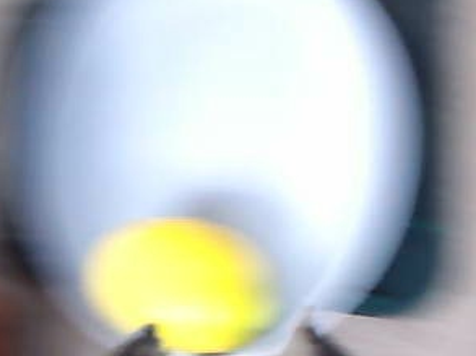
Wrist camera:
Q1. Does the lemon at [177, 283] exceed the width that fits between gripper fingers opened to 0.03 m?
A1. yes

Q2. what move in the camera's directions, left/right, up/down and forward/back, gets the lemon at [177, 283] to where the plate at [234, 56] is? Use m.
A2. 0.023 to the right / 0.102 up / 0.049 forward

